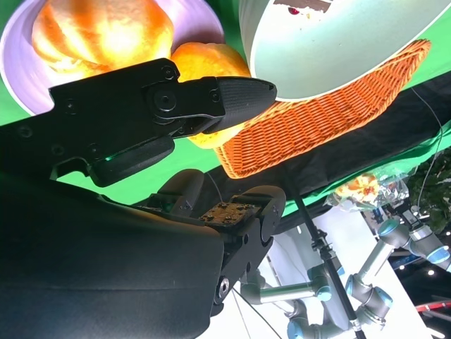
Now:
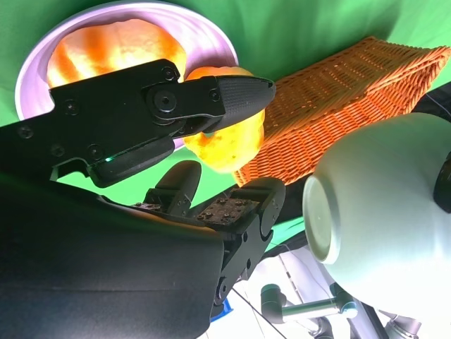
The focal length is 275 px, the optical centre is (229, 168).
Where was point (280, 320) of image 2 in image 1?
[258, 301]
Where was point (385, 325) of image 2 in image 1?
[356, 309]
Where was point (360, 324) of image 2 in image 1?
[332, 307]
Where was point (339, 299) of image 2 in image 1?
[315, 283]
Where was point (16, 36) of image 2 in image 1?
out of view
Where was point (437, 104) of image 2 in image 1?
[421, 99]
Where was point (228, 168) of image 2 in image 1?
[210, 144]
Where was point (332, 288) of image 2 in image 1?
[309, 272]
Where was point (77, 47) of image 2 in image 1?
[63, 10]
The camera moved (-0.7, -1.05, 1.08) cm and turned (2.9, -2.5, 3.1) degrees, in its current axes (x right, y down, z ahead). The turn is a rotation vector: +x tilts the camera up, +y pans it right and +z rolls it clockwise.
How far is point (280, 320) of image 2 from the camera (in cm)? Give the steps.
Match in image 1: (258, 301)
Lens distortion: small
With the camera's turn undone = (258, 301) rotated by (-2.9, 2.5, -3.1) degrees = (279, 317)
Disparity in y = 317 - 320 = -3 px, too small to triangulate
Depth by eye ≈ 128.7 cm
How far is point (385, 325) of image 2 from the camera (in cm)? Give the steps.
Match in image 1: (356, 309)
Lens distortion: small
With the camera's turn undone = (356, 309) rotated by (-2.9, 2.5, -3.1) degrees = (383, 323)
Disparity in x = 383 - 385 = -2 px, too small to triangulate
Depth by eye ≈ 140.3 cm
